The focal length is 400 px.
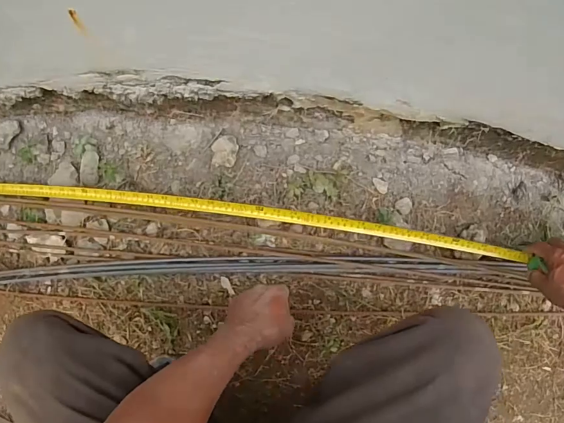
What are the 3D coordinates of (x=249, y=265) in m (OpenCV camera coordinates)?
(-0.057, 0.094, 0.684)

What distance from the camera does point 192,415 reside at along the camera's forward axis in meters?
0.350

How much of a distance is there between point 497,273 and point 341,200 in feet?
1.112

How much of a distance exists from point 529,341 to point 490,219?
28.7cm

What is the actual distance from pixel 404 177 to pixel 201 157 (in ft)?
1.192

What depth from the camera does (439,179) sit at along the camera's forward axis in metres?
0.690

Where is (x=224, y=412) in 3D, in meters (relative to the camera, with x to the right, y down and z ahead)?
(-0.106, 0.365, 0.658)

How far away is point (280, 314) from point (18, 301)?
55.4cm

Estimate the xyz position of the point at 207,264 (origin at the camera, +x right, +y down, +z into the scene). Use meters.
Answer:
(-0.131, 0.092, 0.685)

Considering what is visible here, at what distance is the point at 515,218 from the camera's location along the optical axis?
0.702 m

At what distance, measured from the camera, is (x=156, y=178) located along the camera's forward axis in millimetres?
701

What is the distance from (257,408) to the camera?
66.2 cm

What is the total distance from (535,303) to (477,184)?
0.288 metres

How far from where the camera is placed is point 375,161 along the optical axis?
2.260 feet

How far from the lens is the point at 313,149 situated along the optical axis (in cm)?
69.3

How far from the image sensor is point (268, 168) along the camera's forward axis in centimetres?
69.5

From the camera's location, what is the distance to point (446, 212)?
0.696 meters
